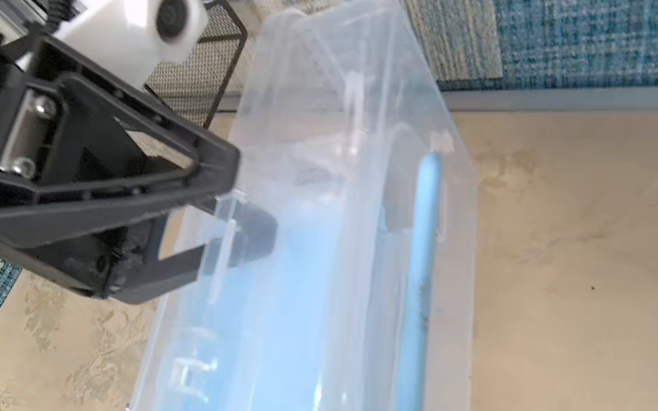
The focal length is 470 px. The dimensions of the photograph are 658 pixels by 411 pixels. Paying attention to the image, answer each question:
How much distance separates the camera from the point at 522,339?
1.043ft

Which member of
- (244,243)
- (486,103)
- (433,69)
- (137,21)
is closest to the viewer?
(244,243)

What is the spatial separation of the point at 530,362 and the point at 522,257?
7.4cm

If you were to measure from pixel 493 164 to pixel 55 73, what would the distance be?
32.9cm

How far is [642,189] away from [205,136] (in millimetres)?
314

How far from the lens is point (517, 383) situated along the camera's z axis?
11.96 inches

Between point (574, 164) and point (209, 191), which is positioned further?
point (574, 164)

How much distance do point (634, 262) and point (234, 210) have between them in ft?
0.890

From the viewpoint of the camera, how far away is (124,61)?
22.0 centimetres

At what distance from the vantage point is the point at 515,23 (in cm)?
41.6

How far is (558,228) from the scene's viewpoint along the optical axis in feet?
1.151

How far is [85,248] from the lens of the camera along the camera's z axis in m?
0.188

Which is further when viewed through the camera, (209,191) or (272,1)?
(272,1)

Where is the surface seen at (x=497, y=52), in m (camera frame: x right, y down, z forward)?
(0.143, -0.119, 0.442)

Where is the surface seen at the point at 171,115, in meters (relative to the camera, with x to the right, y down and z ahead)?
(-0.054, -0.027, 0.161)

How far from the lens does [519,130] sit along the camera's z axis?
1.346 ft

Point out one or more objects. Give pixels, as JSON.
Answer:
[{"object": "lid", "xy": [356, 305]}]

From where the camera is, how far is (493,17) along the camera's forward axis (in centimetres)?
42.0
